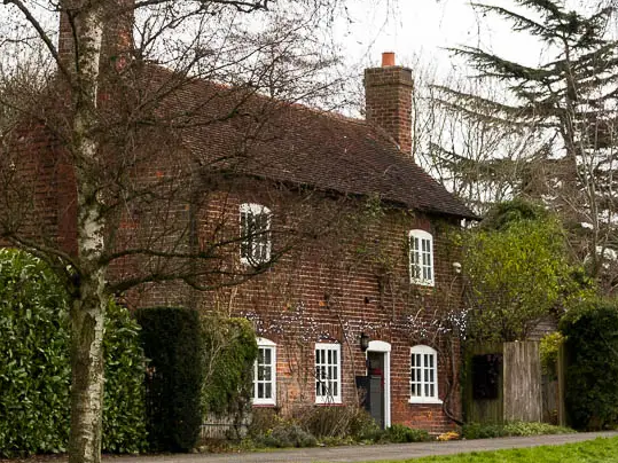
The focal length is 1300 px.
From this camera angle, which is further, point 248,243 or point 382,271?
point 382,271

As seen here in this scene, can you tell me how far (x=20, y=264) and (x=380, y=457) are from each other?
604 cm

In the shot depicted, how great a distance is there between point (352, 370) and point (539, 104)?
18.7 meters

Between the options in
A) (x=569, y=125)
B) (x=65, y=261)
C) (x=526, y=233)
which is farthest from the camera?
(x=569, y=125)

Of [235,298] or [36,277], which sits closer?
[36,277]

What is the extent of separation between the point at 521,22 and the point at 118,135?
104ft

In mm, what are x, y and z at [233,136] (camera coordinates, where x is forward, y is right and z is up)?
(11790, -683, 853)

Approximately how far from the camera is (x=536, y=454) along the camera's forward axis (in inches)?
789

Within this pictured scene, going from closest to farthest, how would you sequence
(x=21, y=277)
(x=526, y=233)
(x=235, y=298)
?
(x=21, y=277) < (x=235, y=298) < (x=526, y=233)

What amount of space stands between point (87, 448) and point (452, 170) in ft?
114

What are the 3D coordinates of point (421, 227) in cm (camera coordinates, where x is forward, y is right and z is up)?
(3051, 264, 9)

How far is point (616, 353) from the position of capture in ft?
93.0

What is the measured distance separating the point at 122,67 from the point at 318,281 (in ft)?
50.7

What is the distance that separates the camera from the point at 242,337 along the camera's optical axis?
2403 cm

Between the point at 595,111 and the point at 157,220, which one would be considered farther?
the point at 595,111

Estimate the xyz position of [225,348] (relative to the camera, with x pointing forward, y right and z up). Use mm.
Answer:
(23569, -1521, -2137)

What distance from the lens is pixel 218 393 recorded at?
23.2 metres

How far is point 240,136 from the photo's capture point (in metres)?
11.8

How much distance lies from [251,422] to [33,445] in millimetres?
5948

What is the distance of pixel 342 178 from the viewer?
65.1 ft

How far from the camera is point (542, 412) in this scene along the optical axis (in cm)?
3035

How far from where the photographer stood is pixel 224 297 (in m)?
24.6

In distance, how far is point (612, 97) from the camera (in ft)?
141
